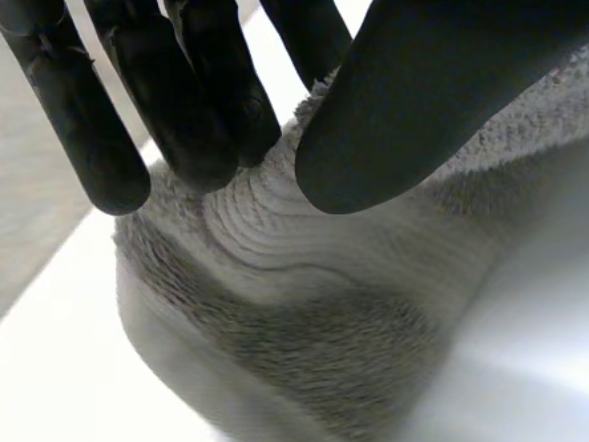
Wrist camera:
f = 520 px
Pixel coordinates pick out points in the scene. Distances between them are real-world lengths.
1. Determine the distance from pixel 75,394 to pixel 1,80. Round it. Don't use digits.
Thirty-five centimetres
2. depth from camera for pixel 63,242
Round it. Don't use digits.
Fifty-seven centimetres
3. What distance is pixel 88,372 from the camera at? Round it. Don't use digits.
Thirty-six centimetres
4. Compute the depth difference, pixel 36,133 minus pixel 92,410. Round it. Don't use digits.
Twenty-two centimetres
